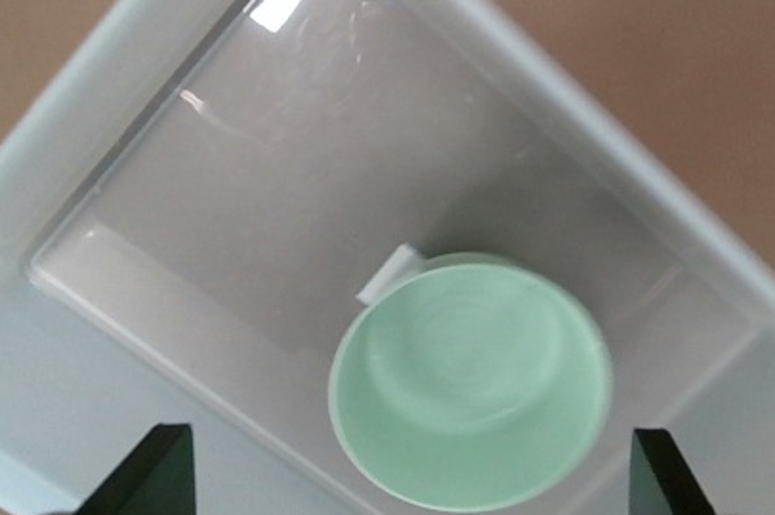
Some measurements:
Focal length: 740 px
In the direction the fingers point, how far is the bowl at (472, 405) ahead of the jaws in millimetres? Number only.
198

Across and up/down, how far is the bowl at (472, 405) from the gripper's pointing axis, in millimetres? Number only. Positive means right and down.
(15, 77)

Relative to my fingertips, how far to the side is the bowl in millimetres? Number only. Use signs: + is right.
15

